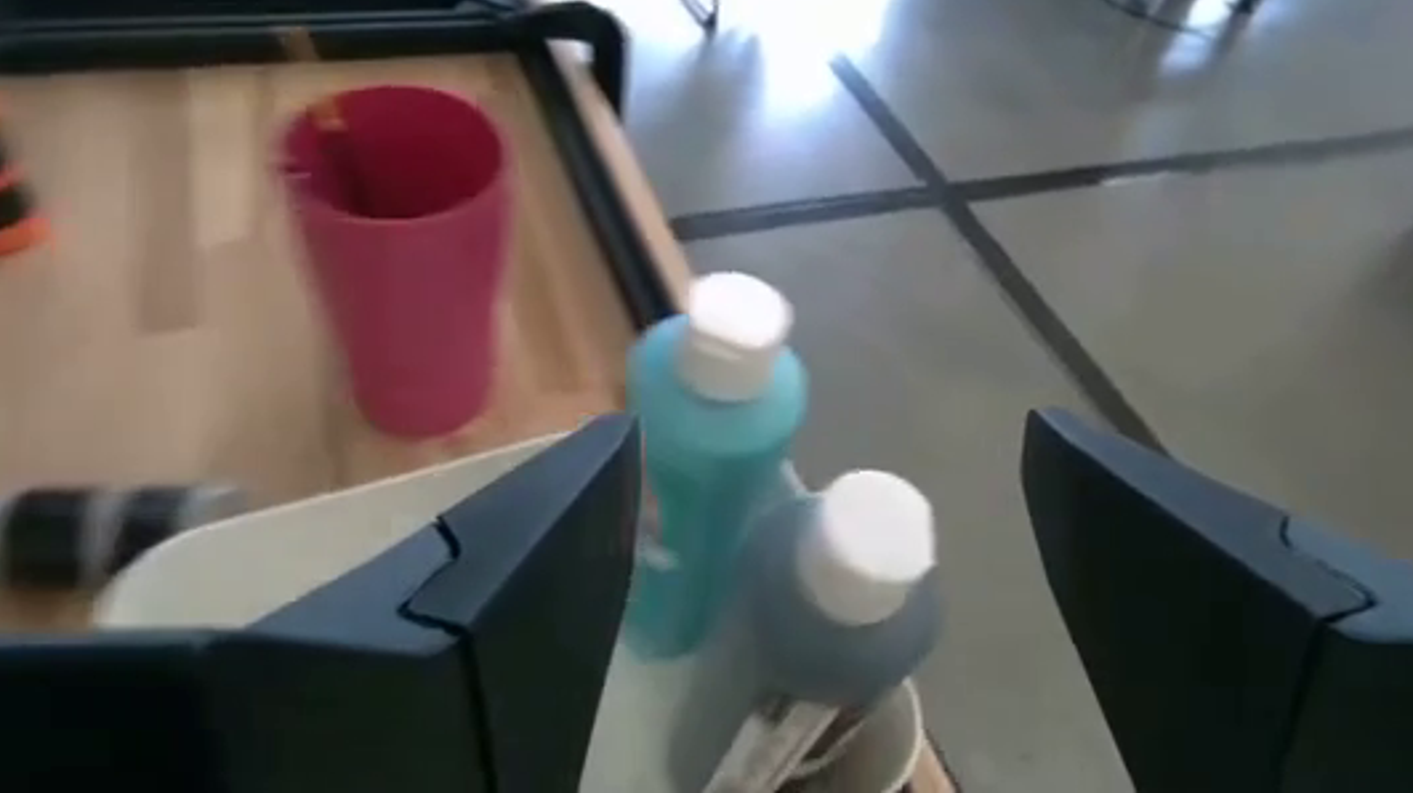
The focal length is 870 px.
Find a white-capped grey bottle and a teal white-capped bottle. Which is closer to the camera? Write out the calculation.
White-capped grey bottle: pixel (836, 629), depth ≈ 18.8 cm
Teal white-capped bottle: pixel (717, 381), depth ≈ 22.2 cm
Comparison: 18.8 < 22.2
Answer: white-capped grey bottle
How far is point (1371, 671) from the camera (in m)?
0.056
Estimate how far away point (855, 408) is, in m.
1.537
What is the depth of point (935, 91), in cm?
234.9
